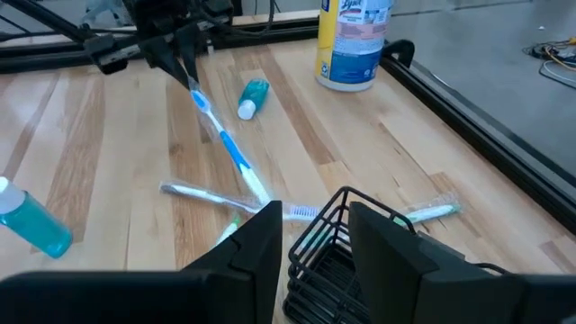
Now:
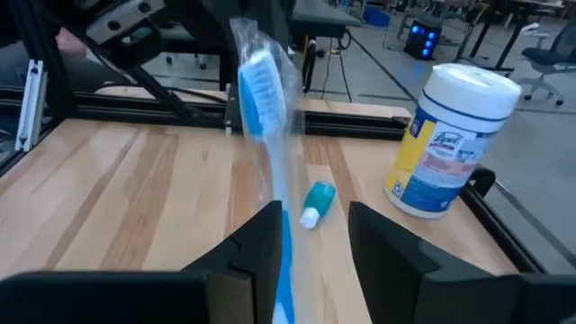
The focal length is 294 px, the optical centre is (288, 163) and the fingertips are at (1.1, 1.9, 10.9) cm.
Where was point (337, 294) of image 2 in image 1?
[282, 165]
